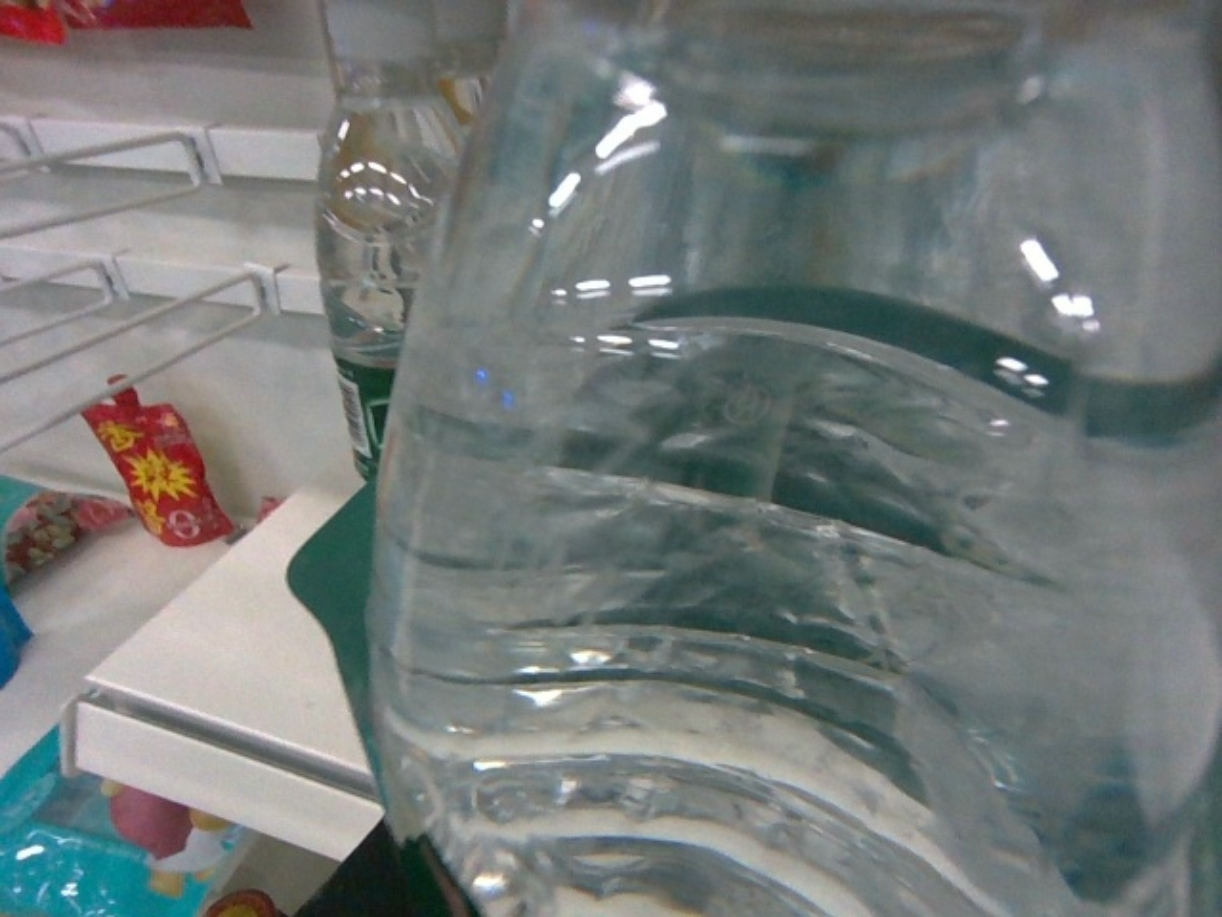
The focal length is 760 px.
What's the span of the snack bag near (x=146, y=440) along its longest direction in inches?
6.3 in.

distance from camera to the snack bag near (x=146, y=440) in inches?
26.7 in.

